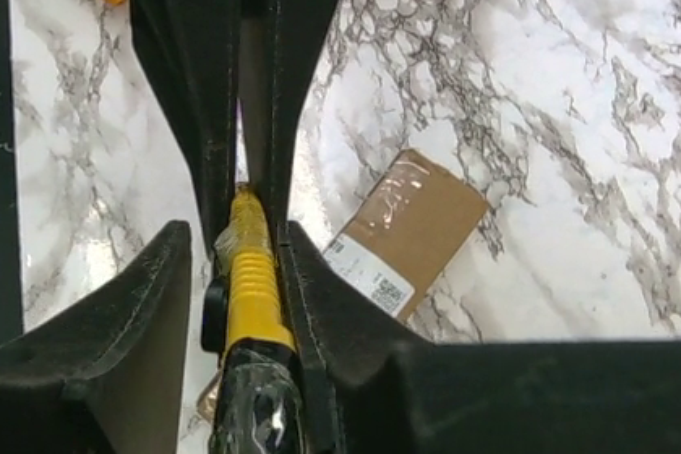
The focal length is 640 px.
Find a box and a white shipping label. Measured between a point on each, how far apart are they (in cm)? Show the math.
Box: at (422, 213), depth: about 44.1 cm
White shipping label: at (346, 255), depth: about 43.3 cm
Offset in the image plane: about 6.1 cm
Depth offset = 44.1 - 43.3 = 0.8 cm
Total distance = sqrt(offset in the image plane^2 + depth offset^2) = sqrt(6.1^2 + 0.8^2) = 6.2 cm
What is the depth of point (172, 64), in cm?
18.3
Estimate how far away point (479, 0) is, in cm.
59.7
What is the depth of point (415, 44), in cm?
58.3
